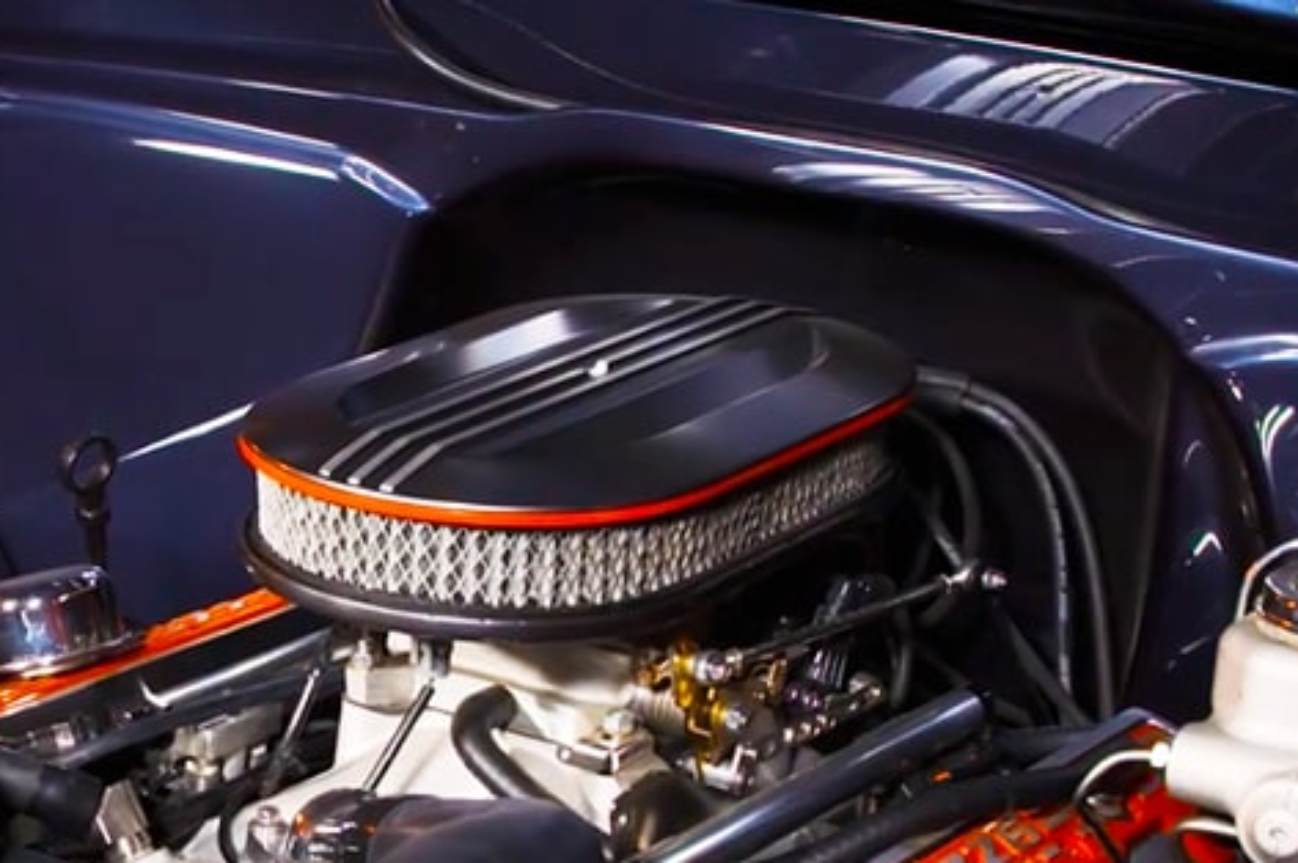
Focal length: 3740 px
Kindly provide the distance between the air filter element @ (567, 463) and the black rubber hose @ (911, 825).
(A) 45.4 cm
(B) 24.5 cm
(B)

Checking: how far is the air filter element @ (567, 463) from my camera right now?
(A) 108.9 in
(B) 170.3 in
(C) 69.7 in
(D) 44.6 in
(C)

